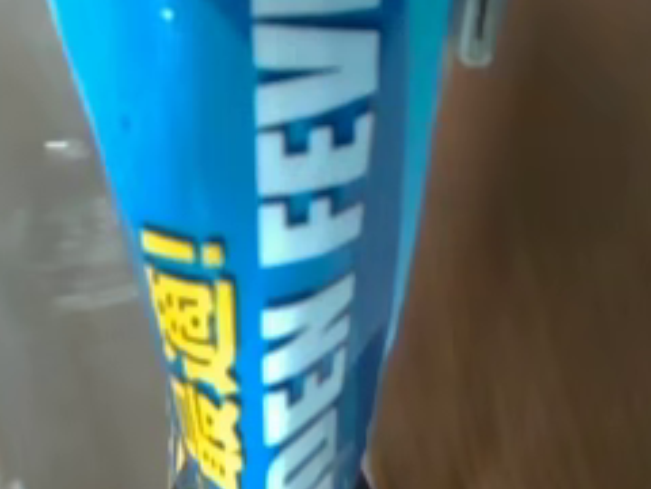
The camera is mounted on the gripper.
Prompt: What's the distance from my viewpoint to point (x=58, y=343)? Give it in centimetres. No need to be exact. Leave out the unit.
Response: 33

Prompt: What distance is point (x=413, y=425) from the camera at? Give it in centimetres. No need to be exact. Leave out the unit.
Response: 37

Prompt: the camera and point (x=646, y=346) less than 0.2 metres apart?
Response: No

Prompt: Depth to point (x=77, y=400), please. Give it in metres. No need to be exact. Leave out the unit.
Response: 0.34

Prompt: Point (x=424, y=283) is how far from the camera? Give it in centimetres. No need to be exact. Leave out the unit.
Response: 36

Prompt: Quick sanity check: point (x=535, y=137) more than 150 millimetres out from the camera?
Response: Yes

